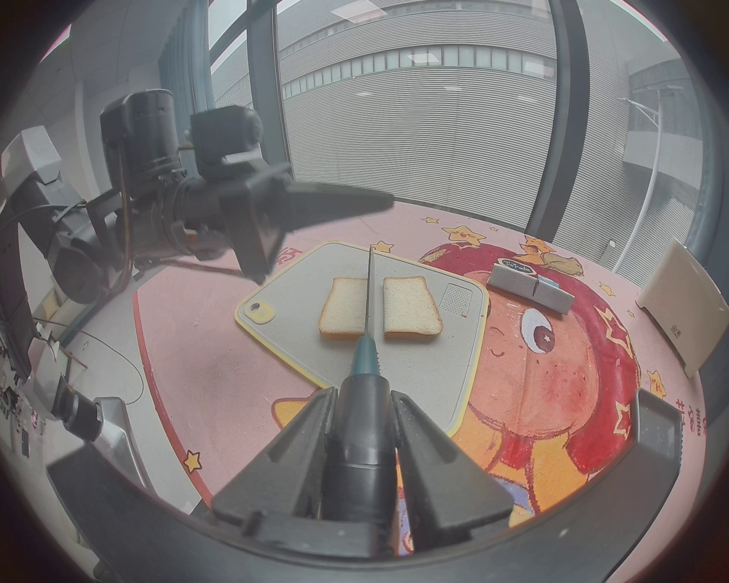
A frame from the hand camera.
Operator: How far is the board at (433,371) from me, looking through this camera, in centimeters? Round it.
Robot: 16 centimeters
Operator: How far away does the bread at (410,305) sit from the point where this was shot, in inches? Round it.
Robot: 8 inches
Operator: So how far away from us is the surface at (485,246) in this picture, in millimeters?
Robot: 318 millimeters
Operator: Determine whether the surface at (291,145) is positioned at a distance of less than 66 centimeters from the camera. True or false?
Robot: false
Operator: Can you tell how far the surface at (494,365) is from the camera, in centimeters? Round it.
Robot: 16 centimeters
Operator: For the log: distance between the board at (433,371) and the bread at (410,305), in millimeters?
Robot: 70 millimeters
